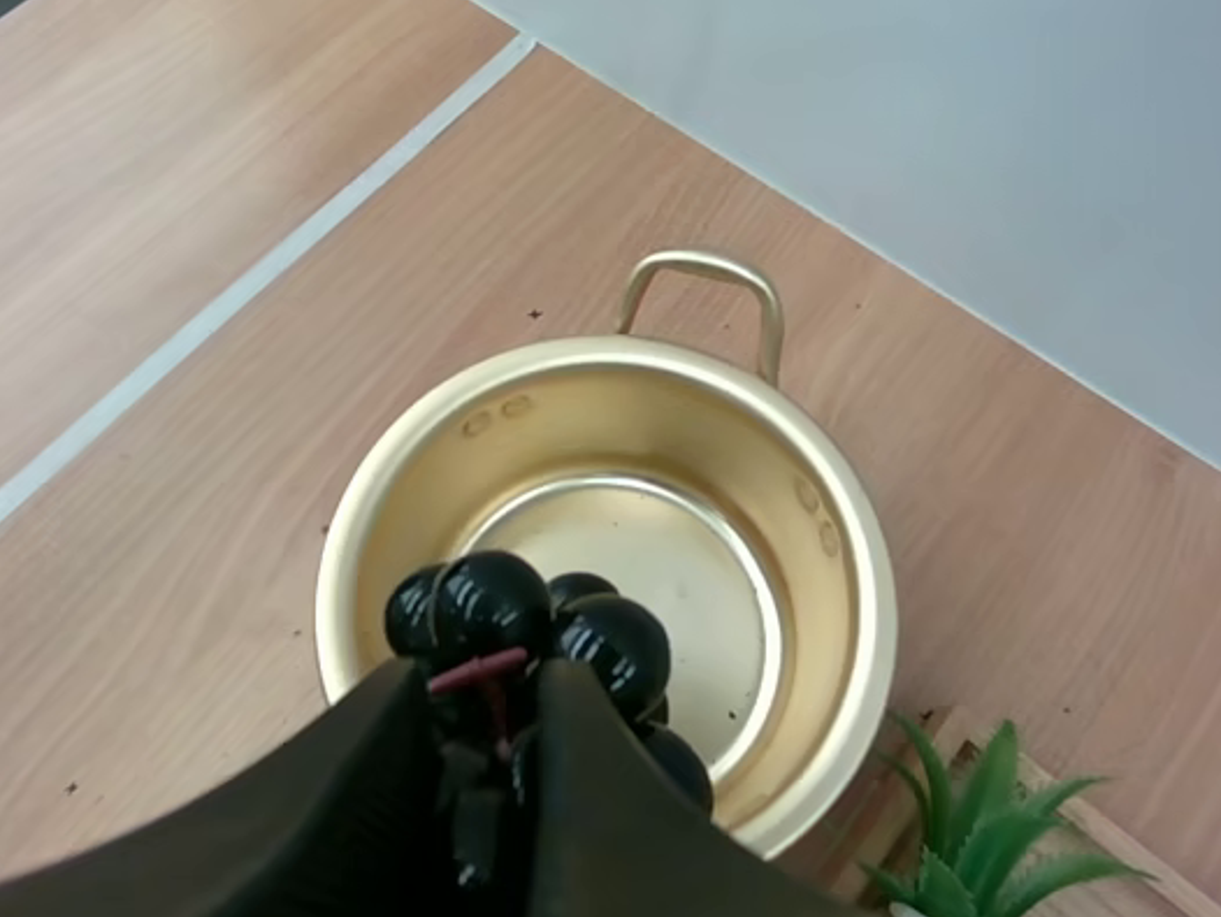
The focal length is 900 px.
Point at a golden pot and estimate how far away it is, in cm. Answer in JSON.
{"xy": [630, 458], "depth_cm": 30.8}
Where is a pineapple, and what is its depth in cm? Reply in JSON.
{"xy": [969, 892], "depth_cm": 23.4}
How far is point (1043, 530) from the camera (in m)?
0.33
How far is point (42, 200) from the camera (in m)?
0.40
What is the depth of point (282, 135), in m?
0.41
